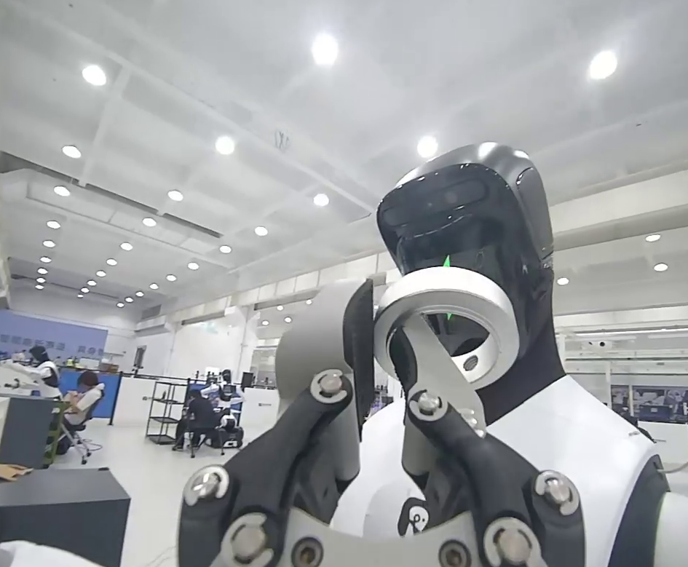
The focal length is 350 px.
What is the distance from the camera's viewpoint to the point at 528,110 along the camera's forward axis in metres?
3.631

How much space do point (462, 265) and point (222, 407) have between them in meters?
5.873

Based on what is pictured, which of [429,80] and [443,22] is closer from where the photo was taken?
[443,22]

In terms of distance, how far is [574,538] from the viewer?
58mm

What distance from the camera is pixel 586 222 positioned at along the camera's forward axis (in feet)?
14.082

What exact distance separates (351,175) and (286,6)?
206.5cm

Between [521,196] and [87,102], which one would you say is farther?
[87,102]

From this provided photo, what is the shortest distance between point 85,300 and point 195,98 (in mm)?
5052

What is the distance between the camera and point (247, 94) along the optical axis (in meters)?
4.102

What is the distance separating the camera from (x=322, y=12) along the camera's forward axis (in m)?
3.218

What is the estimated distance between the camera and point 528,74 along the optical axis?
3.294 metres

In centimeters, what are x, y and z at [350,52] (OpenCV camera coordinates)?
(6.4, -223.5, 348.7)

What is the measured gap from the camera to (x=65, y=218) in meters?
6.583

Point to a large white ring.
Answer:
(451, 284)

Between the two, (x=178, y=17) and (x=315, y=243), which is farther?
(x=315, y=243)

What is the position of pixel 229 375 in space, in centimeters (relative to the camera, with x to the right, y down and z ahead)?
(-207.3, 166.8, 639.5)

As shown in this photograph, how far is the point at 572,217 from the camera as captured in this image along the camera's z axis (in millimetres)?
4433

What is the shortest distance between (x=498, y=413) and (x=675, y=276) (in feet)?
22.616
